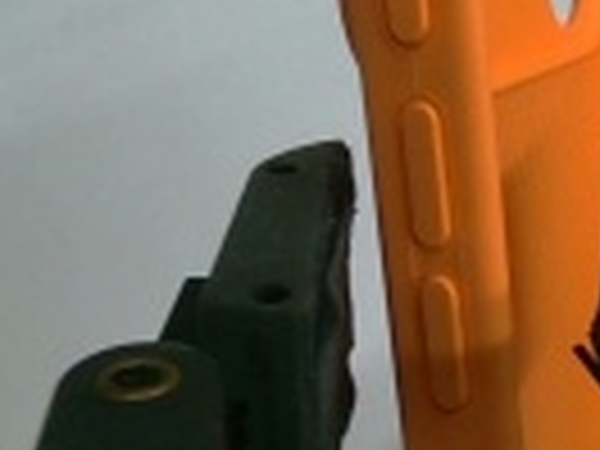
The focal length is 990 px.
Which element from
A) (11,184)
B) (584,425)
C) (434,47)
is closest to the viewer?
(434,47)

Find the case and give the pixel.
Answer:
(525, 411)

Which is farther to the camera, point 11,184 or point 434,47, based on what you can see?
point 11,184

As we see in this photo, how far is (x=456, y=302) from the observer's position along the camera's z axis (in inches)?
3.37

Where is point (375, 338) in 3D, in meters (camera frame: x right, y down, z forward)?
(0.020, 0.029, 0.255)

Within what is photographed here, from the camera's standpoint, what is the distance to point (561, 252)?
5.42 inches

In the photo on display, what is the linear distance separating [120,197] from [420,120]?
0.164 m

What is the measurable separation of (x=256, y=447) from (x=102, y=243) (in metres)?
0.156

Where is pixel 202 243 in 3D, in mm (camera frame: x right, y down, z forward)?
(-23, 4, 244)

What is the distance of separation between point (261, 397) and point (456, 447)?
0.069ft

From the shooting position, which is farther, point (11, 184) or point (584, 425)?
point (11, 184)

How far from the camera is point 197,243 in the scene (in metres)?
0.243

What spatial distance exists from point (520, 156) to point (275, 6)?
0.569 ft

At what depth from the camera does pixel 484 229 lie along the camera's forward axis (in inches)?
3.33

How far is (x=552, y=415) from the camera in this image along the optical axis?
0.126 m

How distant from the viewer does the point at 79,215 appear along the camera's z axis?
233 millimetres

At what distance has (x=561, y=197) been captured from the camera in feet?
0.460

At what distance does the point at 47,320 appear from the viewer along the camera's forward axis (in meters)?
0.221
